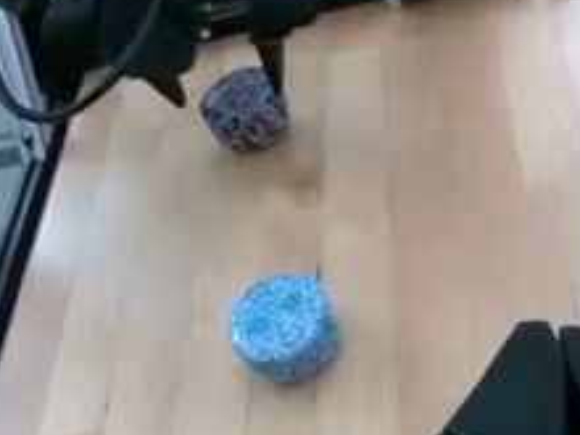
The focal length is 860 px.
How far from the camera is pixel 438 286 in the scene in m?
0.535

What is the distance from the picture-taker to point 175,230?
65.6 cm

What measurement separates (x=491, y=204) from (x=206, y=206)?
21.7 centimetres

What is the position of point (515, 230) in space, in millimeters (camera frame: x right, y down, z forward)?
(145, 8, 538)

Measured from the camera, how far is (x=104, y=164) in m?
0.737

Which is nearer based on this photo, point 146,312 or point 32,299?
point 146,312

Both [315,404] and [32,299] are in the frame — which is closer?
[315,404]

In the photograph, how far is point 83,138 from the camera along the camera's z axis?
76.8 cm

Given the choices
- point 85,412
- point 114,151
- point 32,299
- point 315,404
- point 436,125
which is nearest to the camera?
point 315,404

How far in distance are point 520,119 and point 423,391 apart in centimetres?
21.8

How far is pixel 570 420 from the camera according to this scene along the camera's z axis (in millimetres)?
80

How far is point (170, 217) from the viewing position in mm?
667

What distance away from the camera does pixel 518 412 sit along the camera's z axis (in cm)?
7.6

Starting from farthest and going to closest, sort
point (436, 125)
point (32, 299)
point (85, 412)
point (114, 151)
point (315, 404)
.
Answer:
point (114, 151) → point (32, 299) → point (436, 125) → point (85, 412) → point (315, 404)

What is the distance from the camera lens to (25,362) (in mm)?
629

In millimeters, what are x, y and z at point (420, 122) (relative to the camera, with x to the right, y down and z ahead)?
(98, -71, 632)

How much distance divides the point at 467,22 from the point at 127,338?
1.160 feet

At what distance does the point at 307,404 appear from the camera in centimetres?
52.0

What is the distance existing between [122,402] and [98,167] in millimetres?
231

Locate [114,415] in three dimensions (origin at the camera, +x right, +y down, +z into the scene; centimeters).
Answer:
(-10.5, 12.4, 57.1)

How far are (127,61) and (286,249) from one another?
6.22 inches

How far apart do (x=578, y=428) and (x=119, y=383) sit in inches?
20.79

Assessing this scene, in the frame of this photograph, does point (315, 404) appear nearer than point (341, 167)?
Yes
